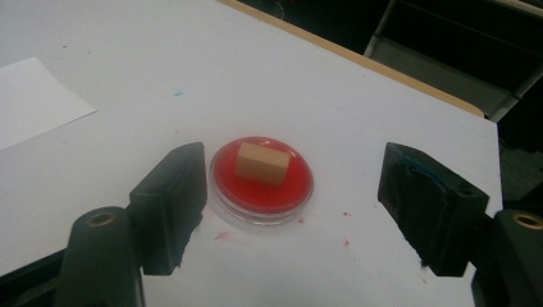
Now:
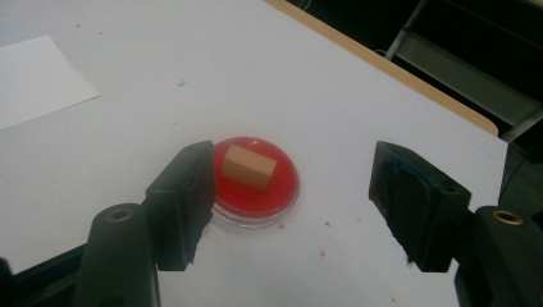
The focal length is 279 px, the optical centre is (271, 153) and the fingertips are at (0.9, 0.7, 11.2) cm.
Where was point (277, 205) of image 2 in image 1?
[293, 200]
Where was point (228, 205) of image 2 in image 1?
[242, 202]
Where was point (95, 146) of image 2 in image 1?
[97, 159]
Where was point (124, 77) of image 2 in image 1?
[119, 91]
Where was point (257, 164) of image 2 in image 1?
[271, 158]
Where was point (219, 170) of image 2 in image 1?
[230, 167]
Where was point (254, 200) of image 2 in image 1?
[268, 196]
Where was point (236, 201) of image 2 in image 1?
[249, 198]
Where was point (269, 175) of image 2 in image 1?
[286, 168]
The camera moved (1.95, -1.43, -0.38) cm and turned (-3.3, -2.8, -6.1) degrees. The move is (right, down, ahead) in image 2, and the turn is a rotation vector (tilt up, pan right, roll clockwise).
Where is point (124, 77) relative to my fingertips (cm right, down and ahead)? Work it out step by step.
Same point in image 1: (119, 91)
Lens distortion: small
With the camera's turn undone = (119, 91) rotated by (3.3, 2.8, 6.1) degrees = (142, 61)
Shift in x = 142 - 124 = 18 px
Pixels from centre = 142 - 271 = -129 px
Depth = (focal length * move right - pixels from centre * move ahead) / shift = (279 * 1.95 - (-129) * (-0.38)) / 18 = (544.05 - 49.02) / 18 = 495.03 / 18 = 27.5 cm
Right of the camera = (x - centre x) * depth / focal length = (124 - 271) * 27.5 / 279 = -14.5 cm
Down from the camera = (y - centre y) * depth / focal length = (77 - 153) * 27.5 / 279 = -7.5 cm
Offset = (right, down, depth) - fingertips = (-14.5, -7.5, 27.5) - (0.9, 0.7, 11.2) = (-15.4, -8.2, 16.3) cm
Between the fingers? no
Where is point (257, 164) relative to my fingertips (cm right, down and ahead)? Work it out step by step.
Same point in image 1: (271, 158)
Lens distortion: small
With the camera's turn undone = (271, 158) rotated by (3.3, 2.8, 6.1) degrees = (285, 143)
Shift in x = 285 - 257 = 28 px
Pixels from centre = 285 - 271 = 14 px
Depth = (focal length * move right - pixels from centre * move ahead) / shift = (279 * 1.95 - 14 * (-0.38)) / 28 = (544.05 - (-5.32)) / 28 = 549.37 / 28 = 19.6 cm
Right of the camera = (x - centre x) * depth / focal length = (257 - 271) * 19.6 / 279 = -1.0 cm
Down from the camera = (y - centre y) * depth / focal length = (164 - 153) * 19.6 / 279 = 0.8 cm
Offset = (right, down, depth) - fingertips = (-1.0, 0.8, 19.6) - (0.9, 0.7, 11.2) = (-1.9, 0.1, 8.4) cm
Between the fingers? no
